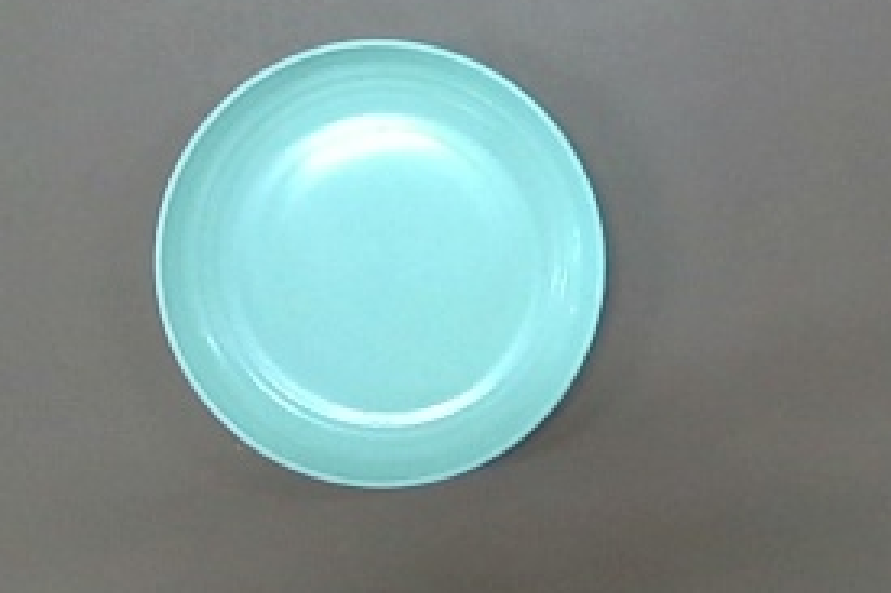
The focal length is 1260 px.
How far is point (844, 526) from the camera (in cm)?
57.5
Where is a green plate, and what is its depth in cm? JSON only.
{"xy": [380, 264], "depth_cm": 56.8}
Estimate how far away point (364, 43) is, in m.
0.54
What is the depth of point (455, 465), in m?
0.56
